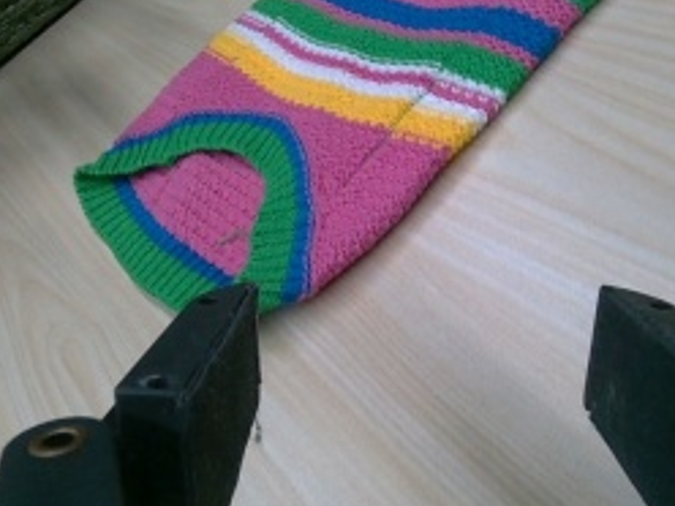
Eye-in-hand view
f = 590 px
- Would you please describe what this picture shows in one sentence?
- A pink knitted item with green, blue, yellow and white stripes lies on a pale wood-grain surface, with the two black jaws of an open gripper in the foreground.
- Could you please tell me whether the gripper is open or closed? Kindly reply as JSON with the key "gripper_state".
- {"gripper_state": "open"}
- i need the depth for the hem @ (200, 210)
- approx. 24.7 centimetres
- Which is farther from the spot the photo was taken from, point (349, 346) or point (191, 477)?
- point (349, 346)
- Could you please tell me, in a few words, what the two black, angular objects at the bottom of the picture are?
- The gripper's jaws
